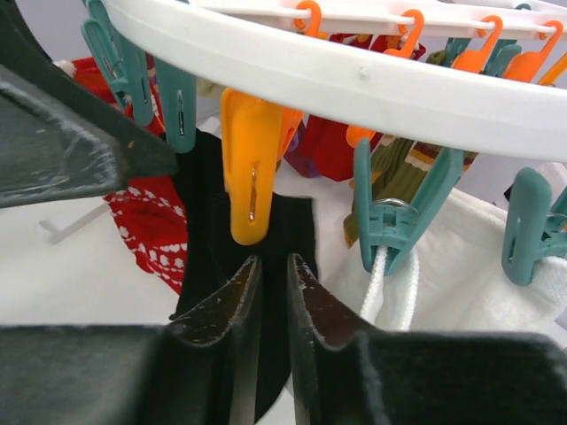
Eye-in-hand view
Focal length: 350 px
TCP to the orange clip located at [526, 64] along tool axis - 148 mm
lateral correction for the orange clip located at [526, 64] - right
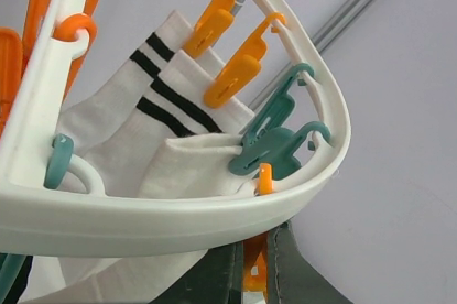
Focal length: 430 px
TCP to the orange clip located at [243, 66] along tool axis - 144 mm
